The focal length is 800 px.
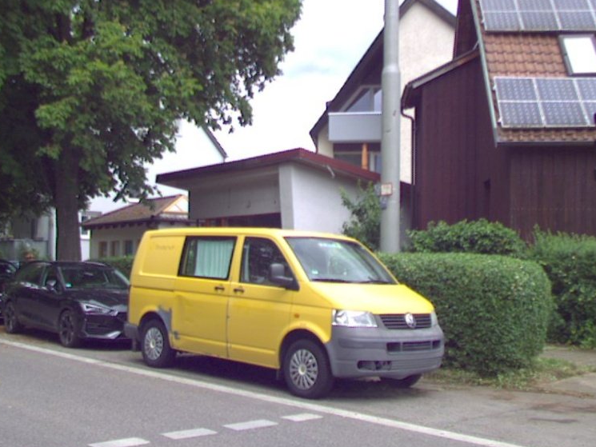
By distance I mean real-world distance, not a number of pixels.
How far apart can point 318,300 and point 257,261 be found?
163cm

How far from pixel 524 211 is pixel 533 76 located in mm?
2965

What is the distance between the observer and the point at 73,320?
1305cm

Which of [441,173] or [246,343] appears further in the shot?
[441,173]

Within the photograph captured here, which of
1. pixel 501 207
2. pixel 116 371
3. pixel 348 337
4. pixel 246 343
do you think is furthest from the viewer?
pixel 501 207

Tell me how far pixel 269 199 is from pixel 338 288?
44.1 ft

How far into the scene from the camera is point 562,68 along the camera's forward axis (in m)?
17.2

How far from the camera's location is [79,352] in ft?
41.0

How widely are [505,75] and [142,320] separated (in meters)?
9.64

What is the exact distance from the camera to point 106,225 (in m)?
34.1

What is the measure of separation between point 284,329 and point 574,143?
28.9ft

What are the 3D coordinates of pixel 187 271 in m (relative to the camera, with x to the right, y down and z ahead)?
(-1.51, 0.64, 10.74)

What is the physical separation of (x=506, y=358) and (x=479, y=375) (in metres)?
0.41

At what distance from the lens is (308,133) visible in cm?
3509

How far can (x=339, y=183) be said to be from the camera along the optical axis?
2193 centimetres

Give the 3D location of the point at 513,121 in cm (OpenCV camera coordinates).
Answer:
(416, -193, 1593)

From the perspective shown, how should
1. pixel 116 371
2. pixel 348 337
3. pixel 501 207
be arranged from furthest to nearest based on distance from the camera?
pixel 501 207, pixel 116 371, pixel 348 337

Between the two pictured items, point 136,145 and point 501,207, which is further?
point 136,145

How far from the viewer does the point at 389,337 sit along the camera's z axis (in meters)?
8.65

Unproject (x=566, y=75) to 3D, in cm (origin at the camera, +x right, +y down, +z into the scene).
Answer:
(544, -291, 1676)

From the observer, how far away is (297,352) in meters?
9.02

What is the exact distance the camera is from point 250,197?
22.9 metres

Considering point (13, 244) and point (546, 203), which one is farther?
point (13, 244)
